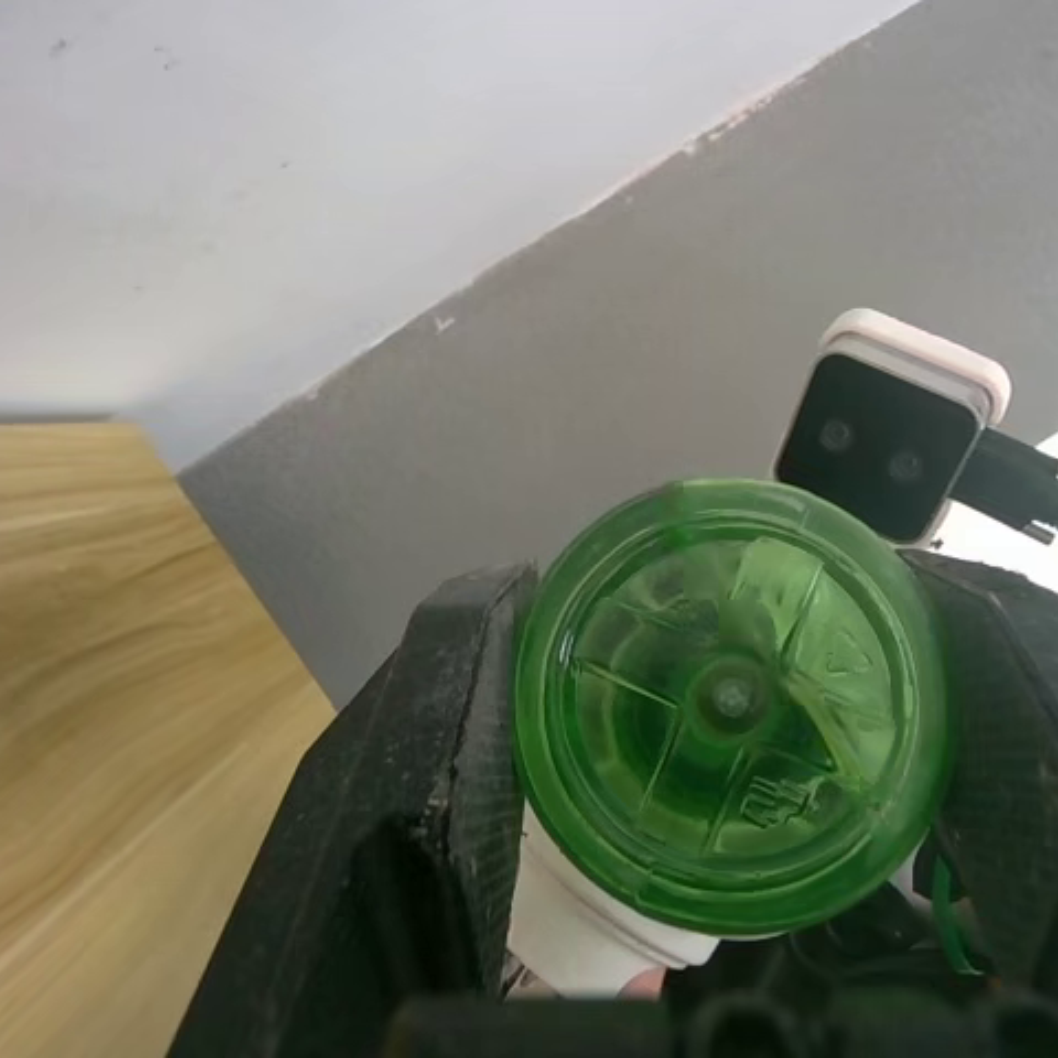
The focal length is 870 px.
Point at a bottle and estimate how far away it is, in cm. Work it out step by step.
Pixel: (732, 695)
Opposite edges: (726, 936), (735, 482)
Size in the image = sqrt((735 - 726)**2 + (936 - 482)**2) = 454 px
Real size ~ 4.3 cm
Distance = focal length * real size / size in the image = 870 * 4.3 / 454 = 8.2 cm
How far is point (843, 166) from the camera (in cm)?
66.4
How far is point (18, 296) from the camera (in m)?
0.325
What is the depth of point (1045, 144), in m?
0.673
